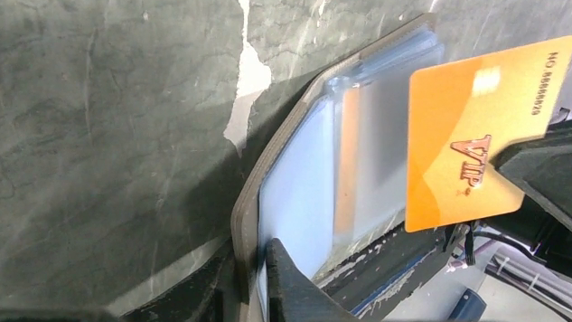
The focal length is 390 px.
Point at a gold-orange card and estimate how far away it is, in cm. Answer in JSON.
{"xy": [482, 99], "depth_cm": 14.2}
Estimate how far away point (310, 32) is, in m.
0.141
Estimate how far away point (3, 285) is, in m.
0.105
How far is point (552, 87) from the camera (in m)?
0.139
